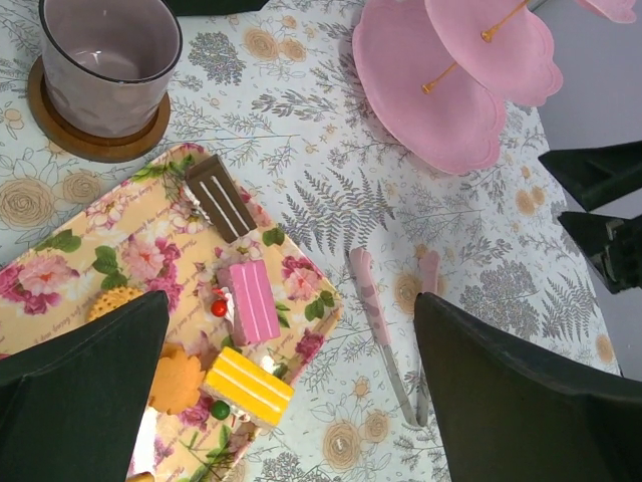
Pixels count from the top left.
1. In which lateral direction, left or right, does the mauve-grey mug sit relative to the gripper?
Left
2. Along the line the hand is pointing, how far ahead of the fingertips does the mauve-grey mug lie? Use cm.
~26.0 cm
